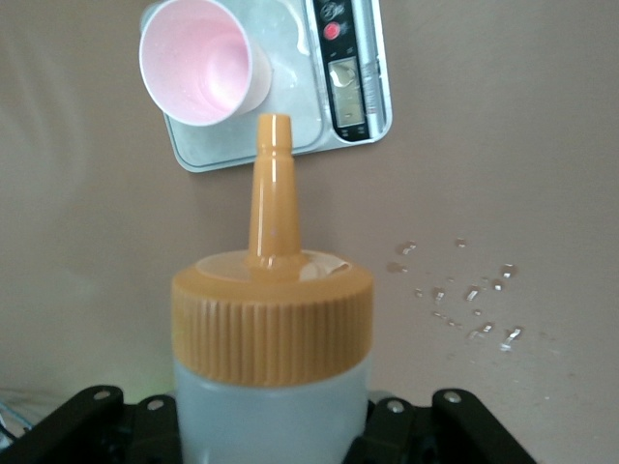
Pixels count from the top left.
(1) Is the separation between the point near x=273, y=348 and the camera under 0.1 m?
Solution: yes
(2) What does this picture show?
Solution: A squeeze bottle with an orange-tan nozzle cap is held between black gripper fingers above a brownish surface, with a cup on a digital scale nearby.
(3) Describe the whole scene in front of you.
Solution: Your black gripper is around a translucent squeeze bottle with a ribbed orange-tan cap and a pointed nozzle. Beyond it, a white cup that looks pinkish inside sits on a digital scale with a small display and a red button. Drops of clear liquid are scattered on the brownish surface to the right.
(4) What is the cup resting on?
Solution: The cup is resting on a digital scale.
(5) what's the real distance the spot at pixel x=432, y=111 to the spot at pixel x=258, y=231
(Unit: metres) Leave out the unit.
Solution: 0.187
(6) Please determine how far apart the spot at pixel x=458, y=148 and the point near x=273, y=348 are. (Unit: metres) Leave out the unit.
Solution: 0.310
